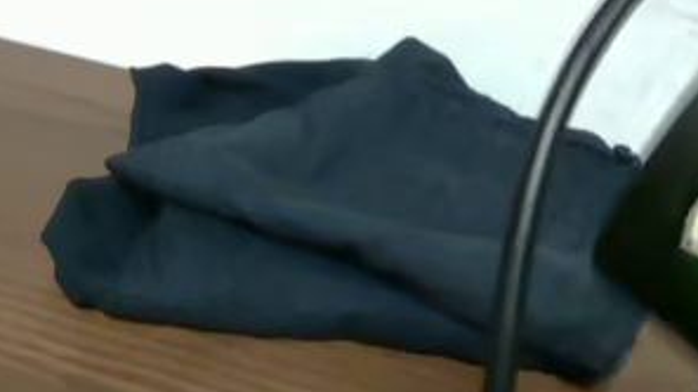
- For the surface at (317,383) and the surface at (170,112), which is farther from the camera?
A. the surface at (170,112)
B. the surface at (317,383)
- A
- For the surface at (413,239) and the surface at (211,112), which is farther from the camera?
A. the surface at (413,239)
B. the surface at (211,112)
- B
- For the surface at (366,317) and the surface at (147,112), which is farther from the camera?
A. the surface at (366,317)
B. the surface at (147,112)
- B
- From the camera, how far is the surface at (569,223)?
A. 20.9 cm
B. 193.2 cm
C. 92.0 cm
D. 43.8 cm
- D
